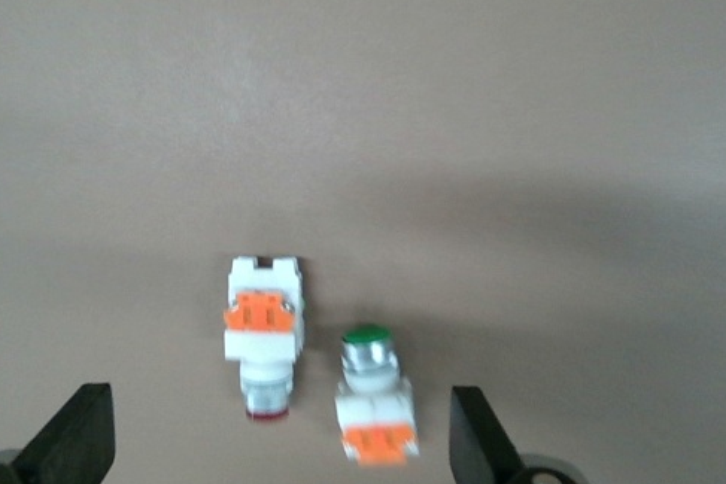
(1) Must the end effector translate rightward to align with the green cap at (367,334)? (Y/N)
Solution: Y
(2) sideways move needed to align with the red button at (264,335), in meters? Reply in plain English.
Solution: For the fingers to line up with the red button at (264,335), the hand should shift 0.017 m left.
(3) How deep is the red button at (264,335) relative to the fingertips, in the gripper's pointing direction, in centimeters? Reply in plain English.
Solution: Moving straight along its axis, the tool tip reaches the level of the red button at (264,335) after 12.5 cm.
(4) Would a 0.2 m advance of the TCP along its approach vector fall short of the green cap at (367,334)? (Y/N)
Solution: N
